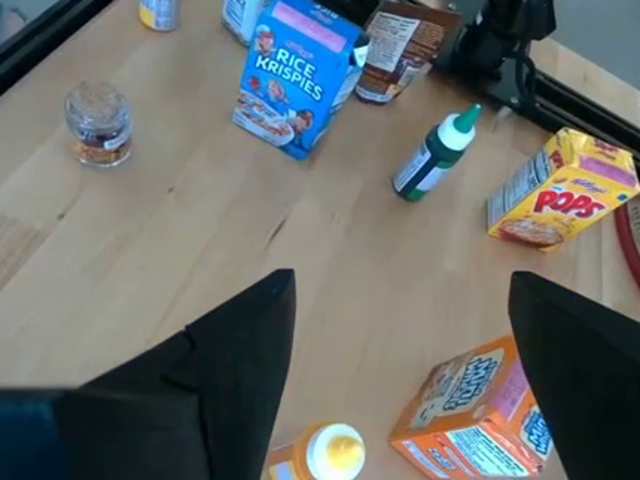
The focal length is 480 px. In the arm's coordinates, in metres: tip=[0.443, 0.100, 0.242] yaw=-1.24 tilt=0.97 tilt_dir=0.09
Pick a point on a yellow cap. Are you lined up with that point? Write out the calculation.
Yellow cap: pixel (322, 455)
Spot straight below the gripper: (245, 437)
Gap right in the picture ≈ 0.025 m
Gap up in the picture ≈ -0.018 m
Picture right, in the arm's axes = (cos(yaw), sin(yaw)) = (cos(-1.24), sin(-1.24)) = (0.325, -0.946)
Picture up, in the arm's axes = (-sin(yaw), cos(yaw)) = (0.946, 0.325)
Move = gap right × picture right + gap up × picture up = 0.025 × (0.325, -0.946) + (-0.018) × (0.946, 0.325) = (-0.009, -0.030) m
New position = tip + move = (0.443, 0.100) + (-0.009, -0.030) = (0.434, 0.070) m
Length of the move = √((-0.009)² + (-0.030)²) = 0.031 m
Lined up (within 0.02 m)? 0.031 ≥ 0.02, so no
